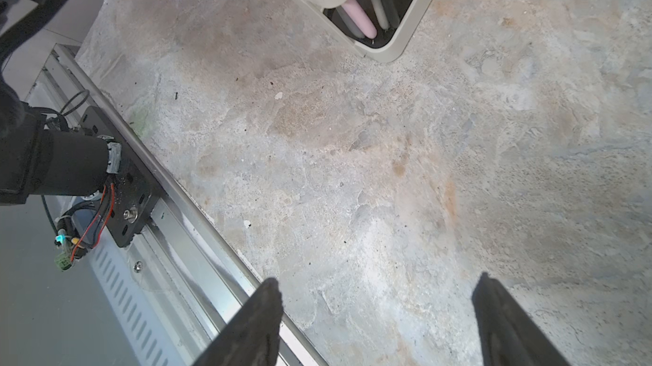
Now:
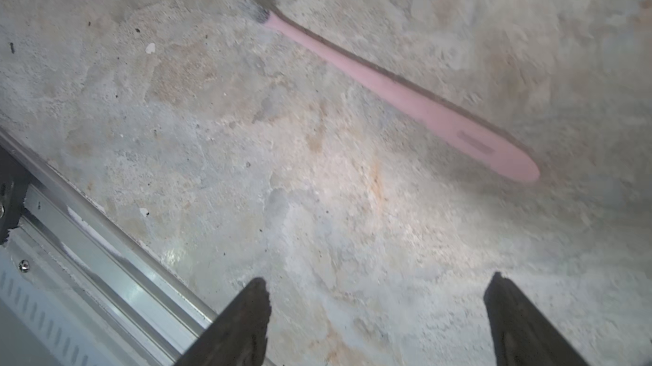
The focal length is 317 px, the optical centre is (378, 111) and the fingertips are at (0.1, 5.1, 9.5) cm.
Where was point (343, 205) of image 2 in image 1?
[420, 220]
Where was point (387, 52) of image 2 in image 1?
[462, 97]
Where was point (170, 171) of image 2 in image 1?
[276, 189]
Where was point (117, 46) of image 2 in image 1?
[254, 94]
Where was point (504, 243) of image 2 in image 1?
[569, 258]
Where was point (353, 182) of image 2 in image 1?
[430, 200]
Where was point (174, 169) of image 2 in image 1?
[279, 187]
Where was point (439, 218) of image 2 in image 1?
[506, 233]
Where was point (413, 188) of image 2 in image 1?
[482, 206]
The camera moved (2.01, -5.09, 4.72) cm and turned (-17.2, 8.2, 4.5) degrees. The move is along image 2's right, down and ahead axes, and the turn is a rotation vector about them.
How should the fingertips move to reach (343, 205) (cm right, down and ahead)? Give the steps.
In image 1: (420, 220)
Lens distortion: small
Without the rotation = (420, 220) rotated by (17.2, -8.2, -4.5) degrees = (377, 119)
Parallax in y = 119 − 205 = -86 px
Pixels from centre = 119 − 111 = 8 px
Depth = (focal length × move down − pixels from centre × move ahead) / parallax = (317 × (-5.09) − 8 × 4.72) / (-86) = (-1613.53 − 37.76) / (-86) = -1651.29 / (-86) = 19.2 cm
Right of the camera ≈ -2.1 cm
Down from the camera ≈ 5.3 cm
Offset = (right, down, depth) − fingertips = (-2.1, 5.3, 19.2) − (0.1, 5.1, 9.5) = (-2.2, 0.2, 9.7) cm
Between the fingers? no
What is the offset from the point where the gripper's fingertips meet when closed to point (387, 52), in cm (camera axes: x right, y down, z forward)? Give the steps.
In image 1: (462, 97)
Lens distortion: small
Without the rotation = (462, 97) rotated by (17.2, -8.2, -4.5) degrees = (413, -6)
Parallax in y = -6 − 52 = -58 px
Pixels from centre = -6 − 111 = -117 px
Depth = (focal length × move down − pixels from centre × move ahead) / parallax = (317 × (-5.09) − (-117) × 4.72) / (-58) = (-1613.53 − (-552.24)) / (-58) = -1061.29 / (-58) = 18.3 cm
Right of the camera ≈ 0.5 cm
Down from the camera ≈ -3.2 cm
Offset = (right, down, depth) − fingertips = (0.5, -3.2, 18.3) − (0.1, 5.1, 9.5) = (0.4, -8.3, 8.8) cm
Between the fingers? no
